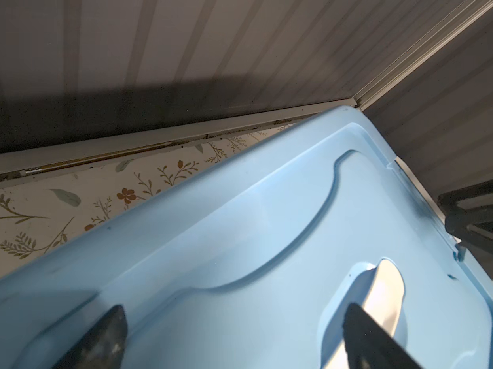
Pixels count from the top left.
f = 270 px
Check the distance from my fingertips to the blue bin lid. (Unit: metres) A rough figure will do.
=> From the fingertips, the distance to the blue bin lid comes to 0.04 m.
